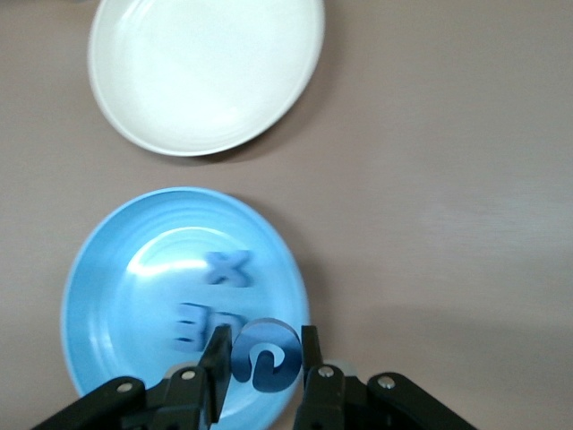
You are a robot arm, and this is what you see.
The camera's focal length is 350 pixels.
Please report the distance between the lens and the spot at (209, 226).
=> 27.3 centimeters
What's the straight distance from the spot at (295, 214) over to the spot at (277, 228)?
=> 1.8 centimeters
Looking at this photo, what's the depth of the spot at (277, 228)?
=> 27.1 centimeters
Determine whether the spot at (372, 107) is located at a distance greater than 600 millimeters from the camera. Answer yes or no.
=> No
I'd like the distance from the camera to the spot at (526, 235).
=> 23.6 centimeters
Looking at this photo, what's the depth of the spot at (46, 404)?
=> 30.5 centimeters
